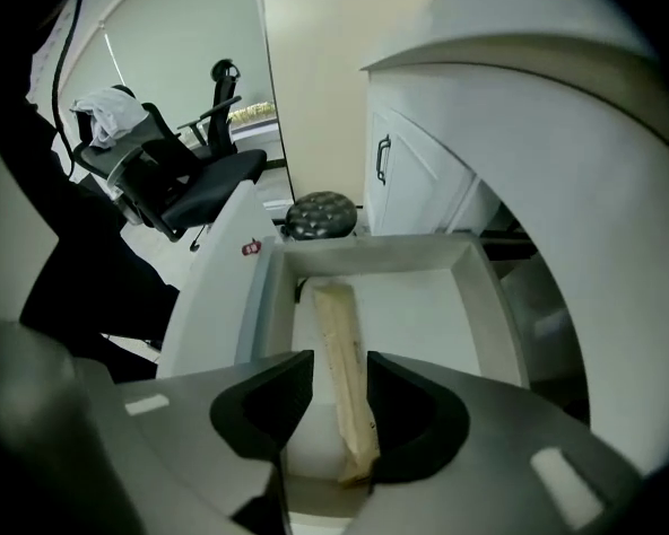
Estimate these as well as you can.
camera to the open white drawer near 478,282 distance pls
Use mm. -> about 147 millimetres
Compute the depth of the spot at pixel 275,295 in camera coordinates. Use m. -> about 0.162 metres
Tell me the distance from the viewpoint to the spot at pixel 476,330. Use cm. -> about 14.4 centimetres
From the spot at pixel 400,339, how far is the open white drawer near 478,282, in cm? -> about 10.4 centimetres
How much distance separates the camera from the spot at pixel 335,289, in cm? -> about 20.6 centimetres
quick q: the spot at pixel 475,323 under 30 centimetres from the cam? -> yes
